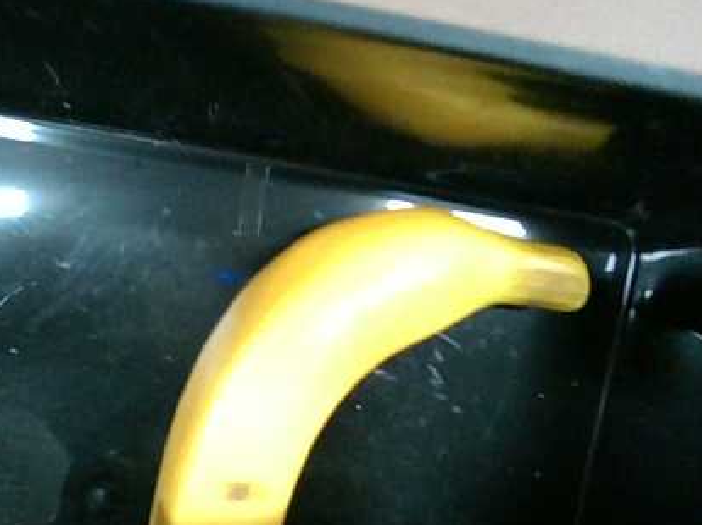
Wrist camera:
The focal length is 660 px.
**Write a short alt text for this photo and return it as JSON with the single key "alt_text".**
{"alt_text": "A yellow banana lying on a glossy black surface"}

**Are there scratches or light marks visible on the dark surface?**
Yes, there are several light scratches and marks on it.

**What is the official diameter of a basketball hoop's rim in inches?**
18 inches

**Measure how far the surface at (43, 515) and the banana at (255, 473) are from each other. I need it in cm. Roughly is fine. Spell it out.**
eight centimetres

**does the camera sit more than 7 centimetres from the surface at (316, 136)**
yep

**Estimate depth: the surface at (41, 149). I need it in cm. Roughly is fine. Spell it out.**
eighteen centimetres

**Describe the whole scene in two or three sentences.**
A curved yellow banana lies on a shiny black surface with scratches and specks on it. A raised black wall behind it shows a blurry yellow reflection. A strip of pale surface is visible at the top right, beyond the edge.

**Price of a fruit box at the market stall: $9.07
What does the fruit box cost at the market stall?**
The fruit box costs $9.07.

